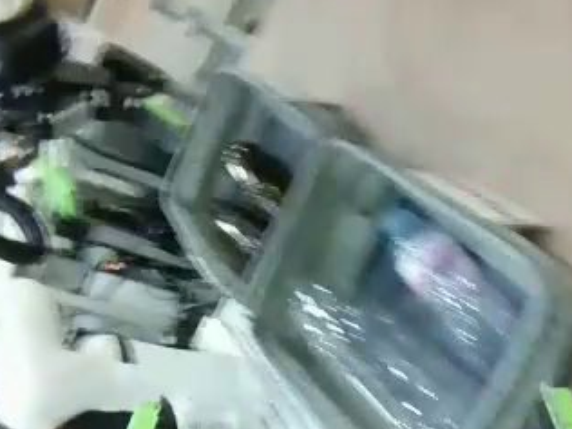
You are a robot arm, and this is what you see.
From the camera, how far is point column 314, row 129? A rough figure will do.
approx. 70 centimetres
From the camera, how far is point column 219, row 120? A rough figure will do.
approx. 93 centimetres
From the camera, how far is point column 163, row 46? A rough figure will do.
approx. 263 centimetres
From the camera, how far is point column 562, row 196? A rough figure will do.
approx. 51 centimetres
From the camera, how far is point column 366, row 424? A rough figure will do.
approx. 57 centimetres
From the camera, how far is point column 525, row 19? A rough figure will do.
approx. 60 centimetres
